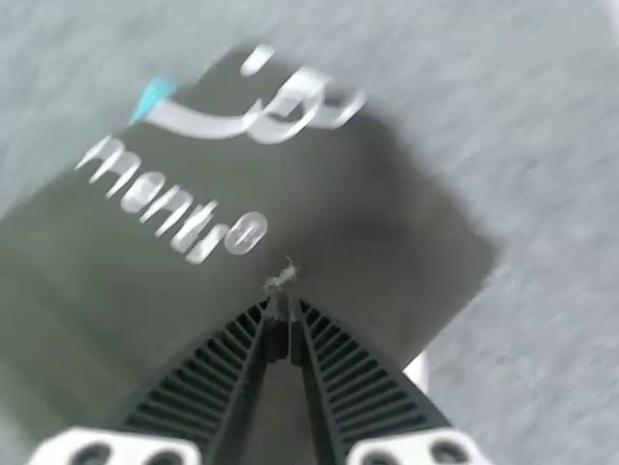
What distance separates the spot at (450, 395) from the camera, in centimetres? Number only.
24.8
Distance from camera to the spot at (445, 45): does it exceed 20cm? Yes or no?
Yes
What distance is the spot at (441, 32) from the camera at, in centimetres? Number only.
27.9
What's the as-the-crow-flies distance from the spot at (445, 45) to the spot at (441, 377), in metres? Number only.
0.202
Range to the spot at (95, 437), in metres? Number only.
0.072
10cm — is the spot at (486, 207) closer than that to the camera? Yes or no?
No
